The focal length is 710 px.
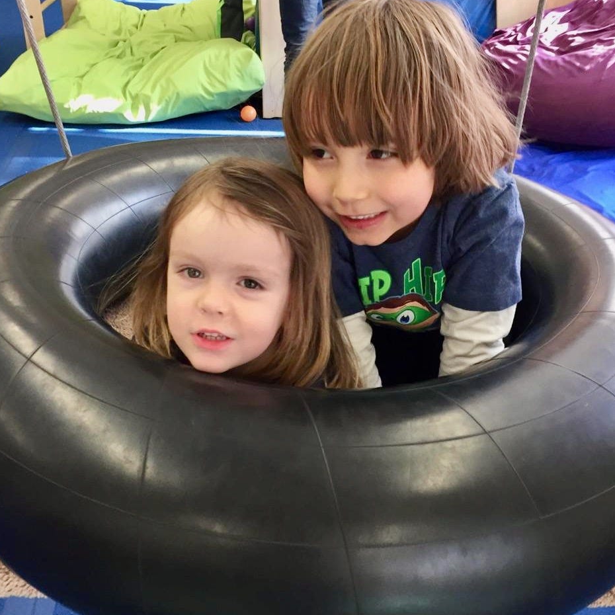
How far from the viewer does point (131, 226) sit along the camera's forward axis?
4.00ft

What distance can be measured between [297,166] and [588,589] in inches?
23.4

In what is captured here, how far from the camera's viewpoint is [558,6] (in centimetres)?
309

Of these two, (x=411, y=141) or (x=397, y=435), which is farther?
(x=411, y=141)

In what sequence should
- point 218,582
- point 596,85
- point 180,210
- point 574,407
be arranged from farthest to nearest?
point 596,85 → point 180,210 → point 574,407 → point 218,582

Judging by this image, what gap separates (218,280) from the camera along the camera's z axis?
2.63ft

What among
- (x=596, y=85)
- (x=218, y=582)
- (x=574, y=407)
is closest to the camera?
(x=218, y=582)

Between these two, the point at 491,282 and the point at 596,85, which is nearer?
the point at 491,282

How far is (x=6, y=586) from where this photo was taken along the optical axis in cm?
99

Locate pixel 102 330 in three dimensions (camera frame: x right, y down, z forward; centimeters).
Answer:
(-23, 3, 81)

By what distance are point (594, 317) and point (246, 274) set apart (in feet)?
1.40

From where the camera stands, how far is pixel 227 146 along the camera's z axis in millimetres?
1378

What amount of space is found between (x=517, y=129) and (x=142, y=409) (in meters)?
0.66

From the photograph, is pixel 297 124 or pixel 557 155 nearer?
pixel 297 124

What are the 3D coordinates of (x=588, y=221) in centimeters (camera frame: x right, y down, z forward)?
(45, -14, 114)

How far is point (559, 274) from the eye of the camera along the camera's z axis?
1072 mm

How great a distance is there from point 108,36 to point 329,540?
273cm

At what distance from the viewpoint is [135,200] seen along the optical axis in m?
1.24

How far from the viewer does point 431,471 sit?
64 cm

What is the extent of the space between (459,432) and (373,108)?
1.19 feet

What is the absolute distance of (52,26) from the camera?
347cm

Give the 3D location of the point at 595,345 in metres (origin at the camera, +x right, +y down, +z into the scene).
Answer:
(0.33, 0.04, 0.81)

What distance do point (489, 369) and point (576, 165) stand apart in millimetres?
1487
